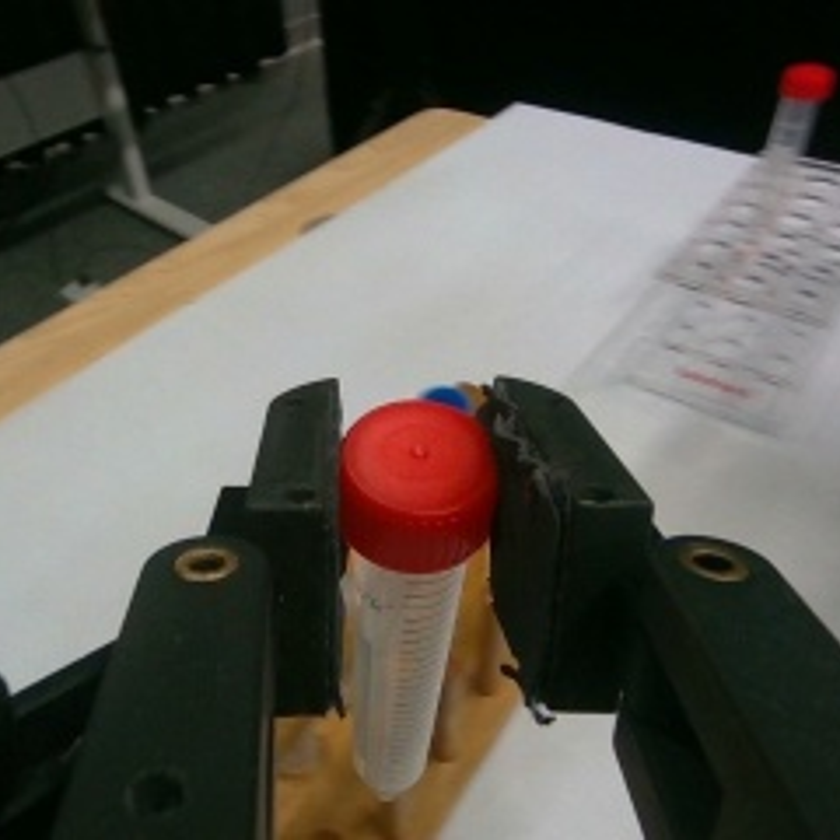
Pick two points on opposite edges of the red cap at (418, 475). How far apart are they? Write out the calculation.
Actual size: about 2.3 cm
Endpoints: (418, 400), (418, 572)
Size in pixels = 572 - 400 = 172 px
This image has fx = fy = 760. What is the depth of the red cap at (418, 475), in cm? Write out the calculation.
Distance = focal length * actual size / size in pixels = 760 * 2.3 / 172 = 10.2 cm
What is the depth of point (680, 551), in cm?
7.3
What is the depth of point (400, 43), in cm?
147.8
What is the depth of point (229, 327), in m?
0.485
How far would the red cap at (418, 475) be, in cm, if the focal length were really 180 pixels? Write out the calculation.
Distance = focal length * actual size / size in pixels = 180 * 2.3 / 172 = 2.4 cm
